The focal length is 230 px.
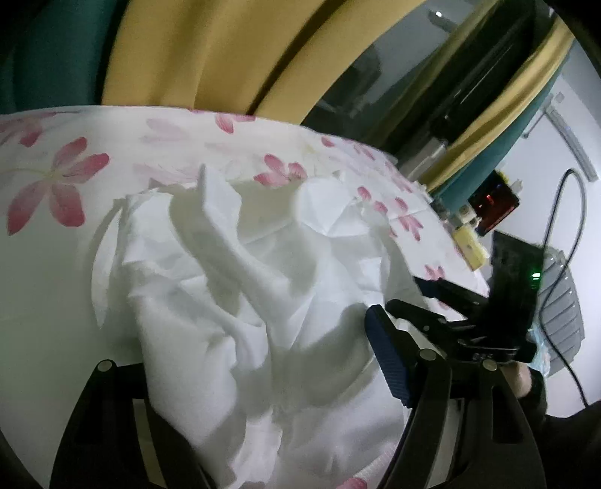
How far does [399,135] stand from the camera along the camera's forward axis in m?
0.942

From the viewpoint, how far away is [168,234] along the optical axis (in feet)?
0.427

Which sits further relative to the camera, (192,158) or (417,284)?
(417,284)

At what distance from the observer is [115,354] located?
0.264 ft

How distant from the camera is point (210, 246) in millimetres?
128

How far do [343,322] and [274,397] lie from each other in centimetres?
6.1

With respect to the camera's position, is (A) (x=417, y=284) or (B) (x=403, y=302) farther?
(A) (x=417, y=284)

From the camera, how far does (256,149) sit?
27.8 cm

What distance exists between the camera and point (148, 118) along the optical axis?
19.6 centimetres

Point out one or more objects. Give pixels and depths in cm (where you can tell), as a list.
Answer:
- large white garment (240,293): 12.2 cm
- pink-flowered sheet (56,181)

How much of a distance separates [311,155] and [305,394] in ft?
1.074

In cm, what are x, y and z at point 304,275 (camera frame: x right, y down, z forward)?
(0.3, 1.7, 13.2)

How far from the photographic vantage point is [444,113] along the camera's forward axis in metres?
0.742

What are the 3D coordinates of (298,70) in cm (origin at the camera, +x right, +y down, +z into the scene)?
(-0.2, -24.3, 25.4)

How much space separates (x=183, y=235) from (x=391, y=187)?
445mm

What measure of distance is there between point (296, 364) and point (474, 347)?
13.8 cm

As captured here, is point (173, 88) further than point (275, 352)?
Yes

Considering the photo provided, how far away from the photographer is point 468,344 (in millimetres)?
131
